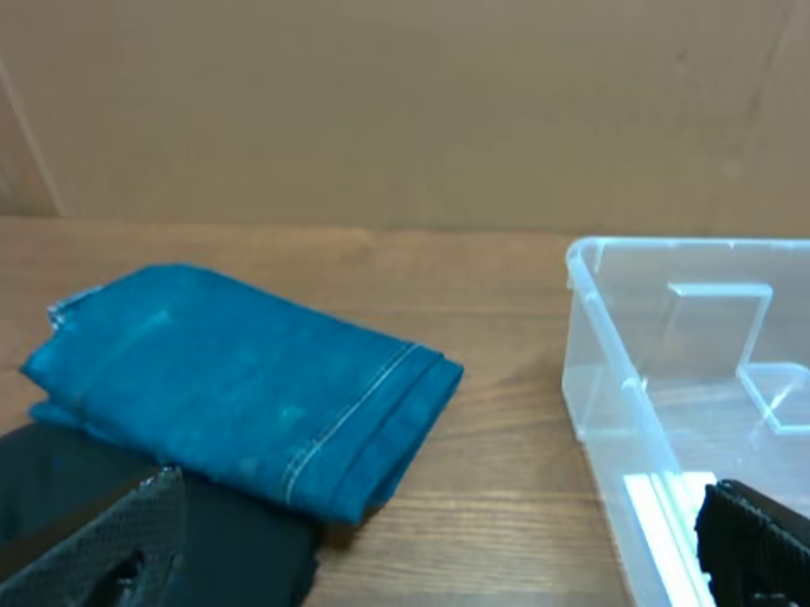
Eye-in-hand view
[request] Measured horizontally, which side edge of the photo is a longer distance from the black cloth located at <44, 469>: right or left?
a) left b) right
[reply] b)
[request] From the middle of the image, which direction, left or right, should a sideways sweep go so that it reaches the border having never met the black cloth located at <44, 469>?
a) right b) left
[reply] a)
[request] Is the pixel column number of the blue denim cloth located at <269, 397> lower than that of the image's centre column?
a) yes b) no
[reply] a)
